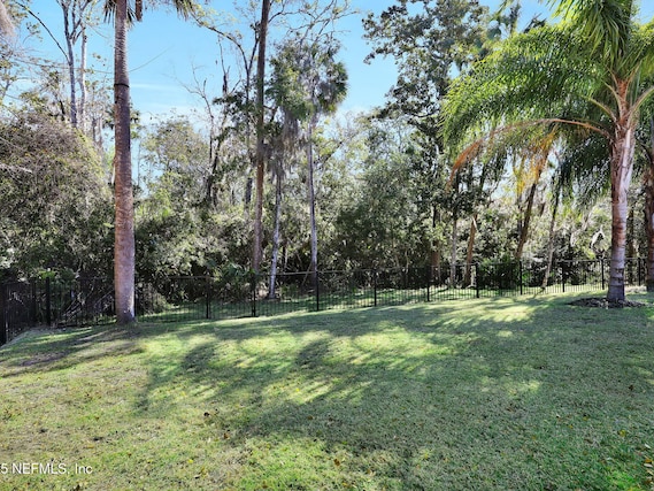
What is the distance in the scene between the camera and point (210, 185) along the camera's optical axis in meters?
19.1

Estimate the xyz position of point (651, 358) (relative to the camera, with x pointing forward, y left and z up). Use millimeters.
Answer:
(5270, -4142, -1439)

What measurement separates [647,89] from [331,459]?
10.6 metres

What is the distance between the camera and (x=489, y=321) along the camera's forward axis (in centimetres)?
826

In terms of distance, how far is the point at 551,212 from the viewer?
19.4m

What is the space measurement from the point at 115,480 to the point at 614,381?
4.90 meters

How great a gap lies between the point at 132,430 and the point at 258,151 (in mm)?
14016

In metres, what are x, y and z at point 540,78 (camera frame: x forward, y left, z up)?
(8.48, -4.38, 3.41)

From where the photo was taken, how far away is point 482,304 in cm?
1137

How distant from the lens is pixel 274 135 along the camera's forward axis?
55.0 feet

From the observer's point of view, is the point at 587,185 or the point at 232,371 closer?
the point at 232,371

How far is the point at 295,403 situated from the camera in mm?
4291

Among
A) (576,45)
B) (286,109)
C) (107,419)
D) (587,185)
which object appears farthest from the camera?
(286,109)

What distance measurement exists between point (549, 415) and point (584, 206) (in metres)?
11.7

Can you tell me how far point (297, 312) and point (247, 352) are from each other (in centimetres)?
551

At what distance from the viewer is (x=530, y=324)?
25.1ft

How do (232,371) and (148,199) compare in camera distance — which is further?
(148,199)

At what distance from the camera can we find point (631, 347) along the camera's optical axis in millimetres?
5749

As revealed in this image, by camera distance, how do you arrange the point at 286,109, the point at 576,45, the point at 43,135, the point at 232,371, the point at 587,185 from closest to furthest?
the point at 232,371 < the point at 576,45 < the point at 43,135 < the point at 587,185 < the point at 286,109

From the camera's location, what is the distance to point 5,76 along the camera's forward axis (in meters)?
7.87

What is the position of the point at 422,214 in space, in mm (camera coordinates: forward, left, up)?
(19575, -4491, 1461)

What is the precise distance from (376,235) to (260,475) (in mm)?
17639

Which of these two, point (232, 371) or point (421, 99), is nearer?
point (232, 371)
